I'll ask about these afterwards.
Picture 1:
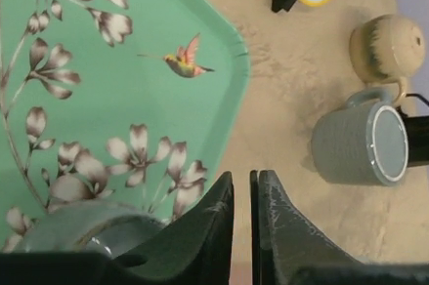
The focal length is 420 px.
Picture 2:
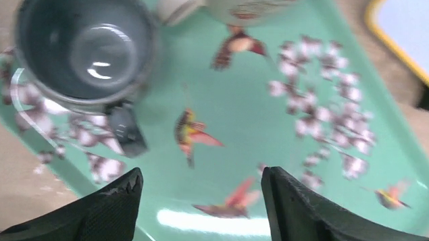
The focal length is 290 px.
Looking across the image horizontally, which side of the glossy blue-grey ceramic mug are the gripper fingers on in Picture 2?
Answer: Right
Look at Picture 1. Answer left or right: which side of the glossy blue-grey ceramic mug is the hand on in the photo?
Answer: Left
